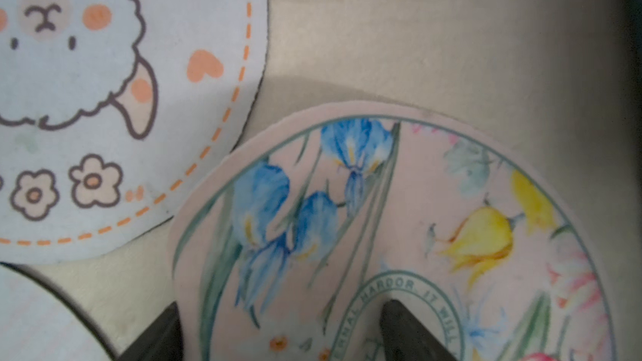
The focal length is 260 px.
Question: The floral coaster seen at x=369, y=205 — how much sideways and how much up or down to line up?
A: 2.8 centimetres right, 3.9 centimetres down
B: 2.8 centimetres left, 3.9 centimetres up
C: 2.8 centimetres left, 3.9 centimetres down
D: 2.8 centimetres right, 3.9 centimetres up
Answer: D

Question: Left or right: which way must the jaws travel to line up with the alpaca coaster seen at x=95, y=57?
A: right
B: left
Answer: B

Question: Compute the distance along the gripper's forward axis from the finger tips to the alpaca coaster seen at x=95, y=57.
A: 8.8 centimetres
B: 4.7 centimetres
Answer: B

Question: In gripper-forward terms, how far away is the floral coaster seen at x=369, y=205 from the tips? (in centimetres)
Answer: 1.2 centimetres

Question: Along the gripper frame's vertical axis, how far is the alpaca coaster seen at x=95, y=57 from where the gripper points?
A: 8.1 centimetres down
B: 8.1 centimetres up
Answer: B

